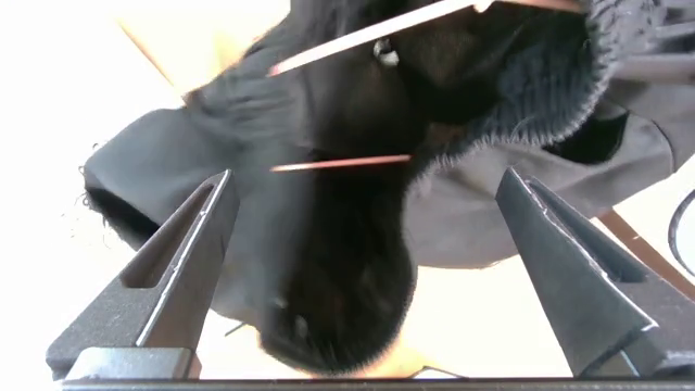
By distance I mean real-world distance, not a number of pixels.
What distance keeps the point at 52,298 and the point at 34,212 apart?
9.2cm

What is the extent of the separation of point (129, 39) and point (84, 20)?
0.075 metres

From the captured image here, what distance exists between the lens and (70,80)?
0.431 m

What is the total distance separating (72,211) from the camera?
423mm

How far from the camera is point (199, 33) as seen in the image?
0.653 metres

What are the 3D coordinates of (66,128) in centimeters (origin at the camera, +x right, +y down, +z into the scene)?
(-33.3, -8.1, 41.2)

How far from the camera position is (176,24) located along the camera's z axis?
58.8 cm

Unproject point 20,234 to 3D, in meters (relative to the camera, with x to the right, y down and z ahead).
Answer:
(-0.320, 0.036, 0.339)

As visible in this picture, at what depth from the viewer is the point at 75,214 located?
0.431m

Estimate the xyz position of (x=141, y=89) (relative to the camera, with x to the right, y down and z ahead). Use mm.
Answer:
(-330, -173, 560)

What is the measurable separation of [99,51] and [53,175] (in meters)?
0.194

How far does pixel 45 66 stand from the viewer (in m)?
0.390

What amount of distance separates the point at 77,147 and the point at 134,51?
18.9cm

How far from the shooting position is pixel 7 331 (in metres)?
0.302

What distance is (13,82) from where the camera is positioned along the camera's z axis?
0.344m

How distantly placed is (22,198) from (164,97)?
310mm

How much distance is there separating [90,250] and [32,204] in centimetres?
12.6

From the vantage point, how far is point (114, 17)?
487mm
